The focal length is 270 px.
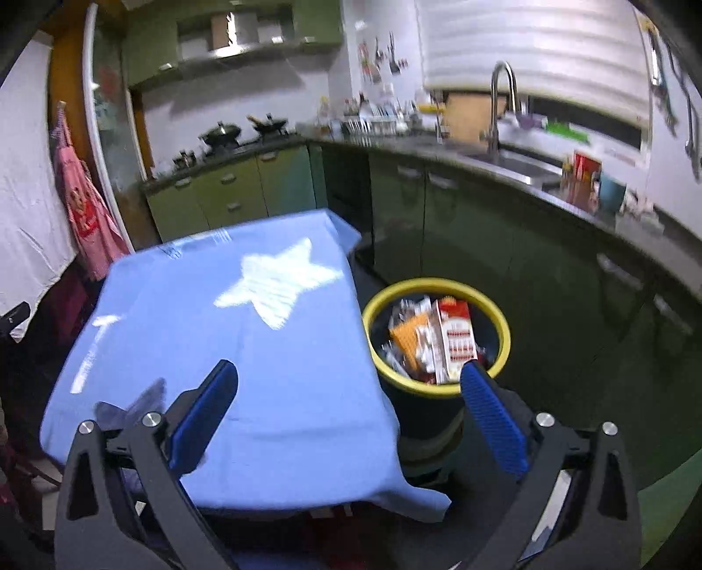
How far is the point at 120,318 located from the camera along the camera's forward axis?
39.6 cm

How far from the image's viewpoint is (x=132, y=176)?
126.4 centimetres

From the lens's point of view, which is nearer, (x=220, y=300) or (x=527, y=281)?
(x=220, y=300)

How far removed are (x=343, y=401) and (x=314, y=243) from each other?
13.26 inches

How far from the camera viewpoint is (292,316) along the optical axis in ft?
1.205

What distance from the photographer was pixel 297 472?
19.9 cm

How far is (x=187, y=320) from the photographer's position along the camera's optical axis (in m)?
0.378

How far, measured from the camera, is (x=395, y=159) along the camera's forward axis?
0.994 m

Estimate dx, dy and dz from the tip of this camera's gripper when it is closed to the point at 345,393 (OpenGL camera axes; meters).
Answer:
(-0.004, -0.073, -0.137)

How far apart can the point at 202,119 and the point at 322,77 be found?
45.54 inches

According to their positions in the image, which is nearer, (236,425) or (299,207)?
(236,425)

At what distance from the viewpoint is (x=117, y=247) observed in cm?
103.0

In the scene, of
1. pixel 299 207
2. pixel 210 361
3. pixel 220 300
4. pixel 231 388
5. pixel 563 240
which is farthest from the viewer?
pixel 299 207

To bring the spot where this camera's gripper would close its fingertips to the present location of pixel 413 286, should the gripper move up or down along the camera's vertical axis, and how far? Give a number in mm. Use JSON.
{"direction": "up", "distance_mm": 40}

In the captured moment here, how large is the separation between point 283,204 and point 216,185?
54.6cm

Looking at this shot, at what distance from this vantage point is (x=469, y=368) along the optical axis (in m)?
0.103

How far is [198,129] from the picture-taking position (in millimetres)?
1743

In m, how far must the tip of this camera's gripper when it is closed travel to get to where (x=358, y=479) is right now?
0.144

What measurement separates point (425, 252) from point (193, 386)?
96.2cm

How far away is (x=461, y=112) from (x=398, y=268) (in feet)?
3.041

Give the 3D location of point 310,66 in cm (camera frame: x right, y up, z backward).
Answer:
(-34.1, 204.2, -185.3)

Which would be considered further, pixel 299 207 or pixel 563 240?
pixel 299 207

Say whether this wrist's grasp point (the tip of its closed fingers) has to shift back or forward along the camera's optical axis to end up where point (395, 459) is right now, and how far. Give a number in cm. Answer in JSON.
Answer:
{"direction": "forward", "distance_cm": 7.6}

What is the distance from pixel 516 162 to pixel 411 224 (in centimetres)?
51.6

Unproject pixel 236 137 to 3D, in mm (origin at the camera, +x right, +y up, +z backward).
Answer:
(-865, 1173, -1729)

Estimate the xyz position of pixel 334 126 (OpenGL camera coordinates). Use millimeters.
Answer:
(-115, 1403, -2036)

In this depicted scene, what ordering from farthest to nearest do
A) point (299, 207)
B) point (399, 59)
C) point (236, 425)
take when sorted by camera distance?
point (299, 207) > point (399, 59) > point (236, 425)
